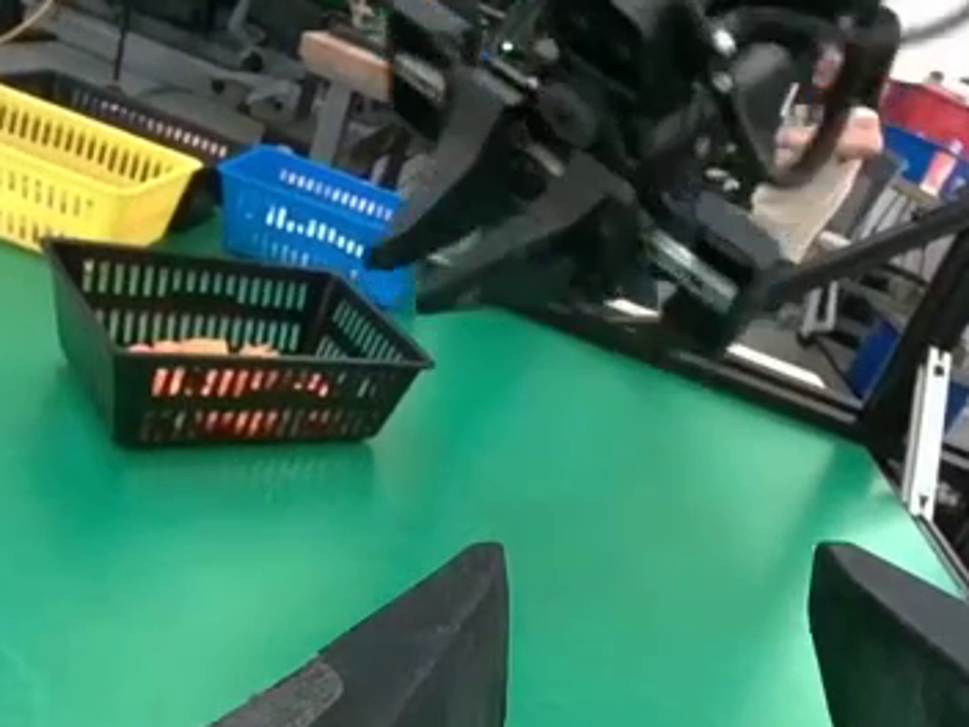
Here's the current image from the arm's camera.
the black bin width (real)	16.8cm
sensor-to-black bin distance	40.5cm
